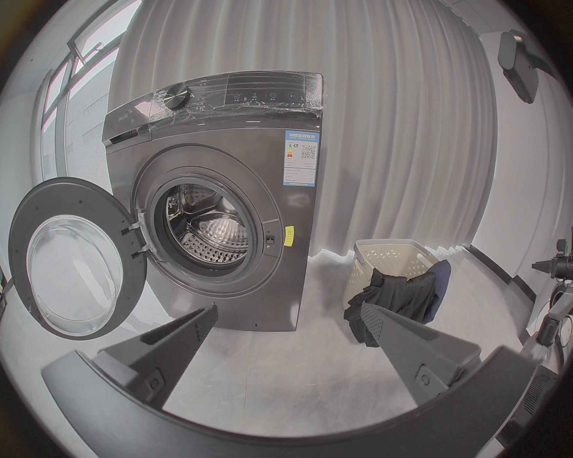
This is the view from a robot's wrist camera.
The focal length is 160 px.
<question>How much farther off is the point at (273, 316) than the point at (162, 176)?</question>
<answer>21.8 centimetres</answer>
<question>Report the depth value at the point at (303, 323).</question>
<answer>65.6 centimetres</answer>
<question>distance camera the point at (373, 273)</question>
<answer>46.6 centimetres</answer>
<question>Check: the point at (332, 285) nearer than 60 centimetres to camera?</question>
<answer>No</answer>
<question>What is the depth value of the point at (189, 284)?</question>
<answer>47.3 centimetres</answer>
